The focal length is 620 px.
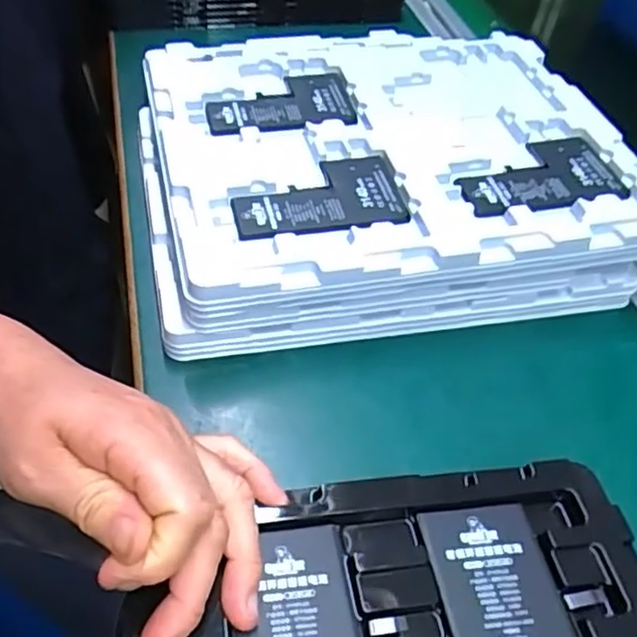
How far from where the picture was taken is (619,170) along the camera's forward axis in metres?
0.399

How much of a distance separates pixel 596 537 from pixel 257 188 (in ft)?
0.791

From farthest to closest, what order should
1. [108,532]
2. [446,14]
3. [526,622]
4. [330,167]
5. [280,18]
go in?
1. [446,14]
2. [280,18]
3. [330,167]
4. [526,622]
5. [108,532]

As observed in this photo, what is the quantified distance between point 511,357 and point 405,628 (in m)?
0.171

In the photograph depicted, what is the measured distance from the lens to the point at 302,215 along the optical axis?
1.126ft

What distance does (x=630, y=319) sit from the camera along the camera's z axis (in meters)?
0.391

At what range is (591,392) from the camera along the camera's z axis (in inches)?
13.91

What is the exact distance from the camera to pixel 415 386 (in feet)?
1.142

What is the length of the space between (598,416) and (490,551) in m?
0.112

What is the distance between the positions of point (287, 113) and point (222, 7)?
0.233 m

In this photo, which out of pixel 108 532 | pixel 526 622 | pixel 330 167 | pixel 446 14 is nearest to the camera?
pixel 108 532

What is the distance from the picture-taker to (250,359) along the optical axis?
34.6 centimetres

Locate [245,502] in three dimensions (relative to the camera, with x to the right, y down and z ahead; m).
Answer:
(-0.031, 0.077, 0.252)

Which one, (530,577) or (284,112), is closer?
(530,577)

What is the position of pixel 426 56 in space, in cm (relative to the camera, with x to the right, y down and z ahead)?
(7.6, -18.9, 46.9)

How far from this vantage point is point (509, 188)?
0.374m

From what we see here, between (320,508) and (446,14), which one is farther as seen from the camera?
(446,14)

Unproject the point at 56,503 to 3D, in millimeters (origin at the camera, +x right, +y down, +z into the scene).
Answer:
(-97, 69, 218)

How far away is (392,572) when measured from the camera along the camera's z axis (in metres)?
0.262

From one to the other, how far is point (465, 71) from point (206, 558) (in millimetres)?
399

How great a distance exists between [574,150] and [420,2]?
32.9 centimetres

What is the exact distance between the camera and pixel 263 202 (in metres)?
0.345

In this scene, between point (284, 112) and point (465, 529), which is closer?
point (465, 529)
